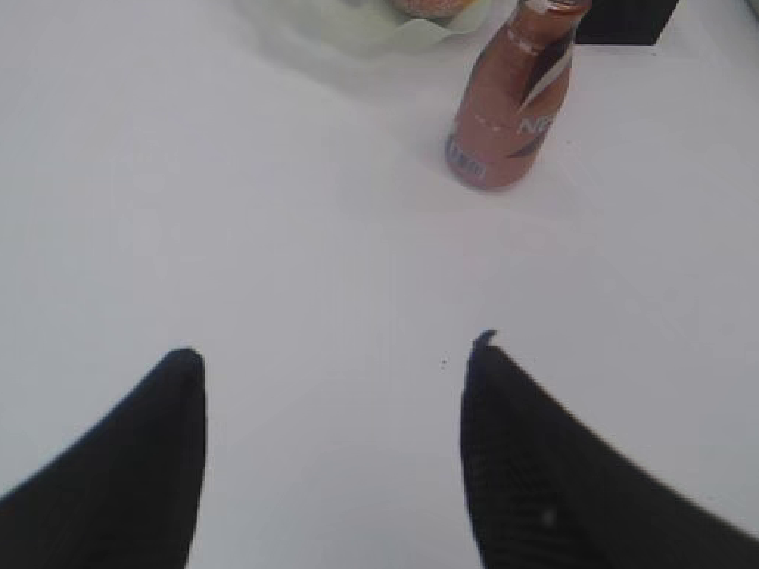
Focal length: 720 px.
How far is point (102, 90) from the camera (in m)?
0.492
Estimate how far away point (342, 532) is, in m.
0.332
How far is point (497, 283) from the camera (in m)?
0.428
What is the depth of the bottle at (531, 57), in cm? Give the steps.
Real span ≈ 4.7 cm
Edges: (490, 41), (570, 73)
Span in pixels = √((570 - 490)² + (73 - 41)²) = 86 px
Depth = focal length · real span / span in pixels = 720 · 4.7 / 86 = 39.3 cm
